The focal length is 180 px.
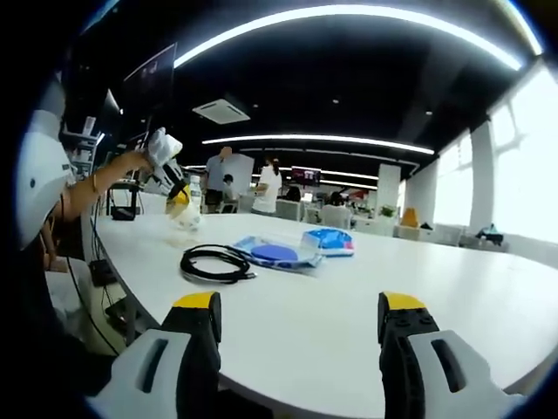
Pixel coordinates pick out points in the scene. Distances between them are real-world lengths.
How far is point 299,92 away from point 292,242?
302.4cm

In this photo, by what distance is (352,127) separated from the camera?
3.571 meters

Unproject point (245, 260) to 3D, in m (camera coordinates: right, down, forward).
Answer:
(-0.096, 0.095, 0.347)

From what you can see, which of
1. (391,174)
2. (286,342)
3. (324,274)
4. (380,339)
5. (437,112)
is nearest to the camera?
(380,339)

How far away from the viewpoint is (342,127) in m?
3.686

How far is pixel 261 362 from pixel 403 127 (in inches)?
166.07

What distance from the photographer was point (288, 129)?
406.6 centimetres

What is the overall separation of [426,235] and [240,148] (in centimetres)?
499.9

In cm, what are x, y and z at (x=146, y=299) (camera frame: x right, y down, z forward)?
(-17.9, 10.6, 15.1)

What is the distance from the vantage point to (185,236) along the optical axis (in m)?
0.470

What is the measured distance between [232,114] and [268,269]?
3.940 meters

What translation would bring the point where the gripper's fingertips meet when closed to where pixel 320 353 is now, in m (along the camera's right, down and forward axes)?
(0.014, 0.081, 0.012)

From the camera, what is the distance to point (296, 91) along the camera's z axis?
2.678m

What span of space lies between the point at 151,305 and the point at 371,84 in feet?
10.594

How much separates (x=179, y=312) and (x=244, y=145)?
5331 millimetres

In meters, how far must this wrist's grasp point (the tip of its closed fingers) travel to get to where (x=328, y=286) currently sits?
0.200

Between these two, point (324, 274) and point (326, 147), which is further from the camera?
point (326, 147)

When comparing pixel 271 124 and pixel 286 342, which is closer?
pixel 286 342

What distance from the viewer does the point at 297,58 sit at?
6.260 ft

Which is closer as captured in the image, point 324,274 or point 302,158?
point 324,274

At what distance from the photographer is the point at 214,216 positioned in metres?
0.995

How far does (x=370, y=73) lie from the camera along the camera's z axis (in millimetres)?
1944

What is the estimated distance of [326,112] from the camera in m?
3.214

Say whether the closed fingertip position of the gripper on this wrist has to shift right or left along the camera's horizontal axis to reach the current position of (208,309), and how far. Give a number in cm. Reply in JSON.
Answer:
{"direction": "left", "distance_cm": 5.7}

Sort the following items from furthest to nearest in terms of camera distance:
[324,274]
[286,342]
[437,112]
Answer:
1. [437,112]
2. [324,274]
3. [286,342]

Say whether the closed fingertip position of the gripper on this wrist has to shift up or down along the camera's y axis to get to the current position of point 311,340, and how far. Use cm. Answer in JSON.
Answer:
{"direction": "down", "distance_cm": 7.8}

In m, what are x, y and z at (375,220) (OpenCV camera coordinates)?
(1.496, 0.144, 3.158)
